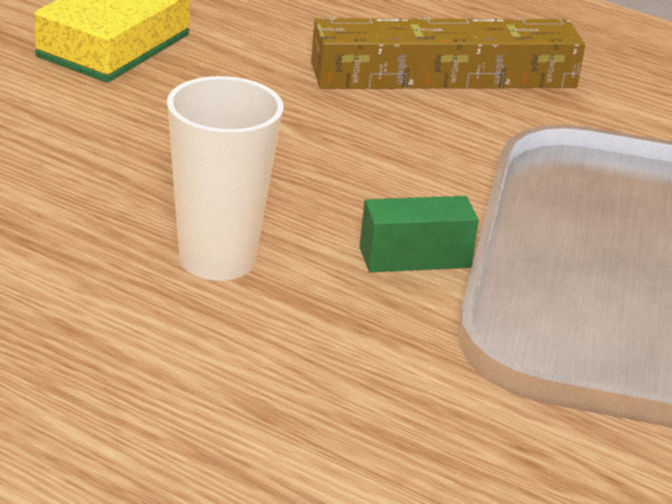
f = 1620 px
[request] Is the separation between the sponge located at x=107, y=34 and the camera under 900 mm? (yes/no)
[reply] no
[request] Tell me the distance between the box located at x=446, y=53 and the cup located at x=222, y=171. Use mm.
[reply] Close to 318 mm.
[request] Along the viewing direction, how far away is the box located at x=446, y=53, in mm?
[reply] 1184 mm, roughly.
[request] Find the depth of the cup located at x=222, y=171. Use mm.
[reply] The depth is 919 mm.
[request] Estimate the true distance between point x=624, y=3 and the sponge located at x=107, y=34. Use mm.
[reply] 1860 mm
